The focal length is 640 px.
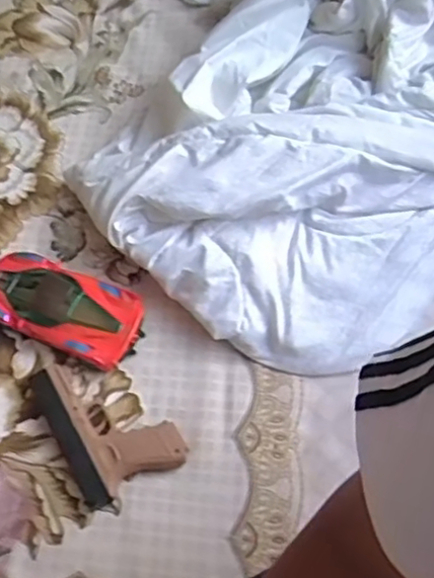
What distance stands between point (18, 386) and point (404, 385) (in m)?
0.431

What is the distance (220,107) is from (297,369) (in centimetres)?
29.5

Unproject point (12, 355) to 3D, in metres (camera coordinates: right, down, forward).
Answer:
(-0.214, 0.068, 0.678)

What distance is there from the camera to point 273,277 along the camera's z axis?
640mm

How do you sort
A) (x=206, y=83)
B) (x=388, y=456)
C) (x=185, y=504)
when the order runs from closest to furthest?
(x=388, y=456) → (x=185, y=504) → (x=206, y=83)

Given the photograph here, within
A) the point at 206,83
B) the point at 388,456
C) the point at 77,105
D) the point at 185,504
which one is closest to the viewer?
the point at 388,456

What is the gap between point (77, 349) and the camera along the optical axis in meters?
0.651

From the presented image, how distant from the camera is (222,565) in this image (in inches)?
23.31

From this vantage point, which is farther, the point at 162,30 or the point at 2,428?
the point at 162,30

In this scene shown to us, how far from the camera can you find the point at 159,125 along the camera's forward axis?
0.726m

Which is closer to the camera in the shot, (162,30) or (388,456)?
(388,456)

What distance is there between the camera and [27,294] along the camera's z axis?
728 mm

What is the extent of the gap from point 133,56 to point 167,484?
538mm

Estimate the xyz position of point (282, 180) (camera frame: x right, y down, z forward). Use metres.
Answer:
(0.064, -0.106, 0.614)

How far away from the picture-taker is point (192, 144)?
64.8 cm

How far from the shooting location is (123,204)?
641mm

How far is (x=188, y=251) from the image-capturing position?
2.094 ft

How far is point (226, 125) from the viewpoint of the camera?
2.088 feet

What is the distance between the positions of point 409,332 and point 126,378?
287 mm

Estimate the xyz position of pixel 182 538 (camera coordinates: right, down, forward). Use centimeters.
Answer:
(-3.2, 21.8, 60.3)

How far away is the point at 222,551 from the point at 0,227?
41.9 cm

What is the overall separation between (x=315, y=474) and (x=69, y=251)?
0.350m

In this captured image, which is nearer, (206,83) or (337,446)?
(337,446)
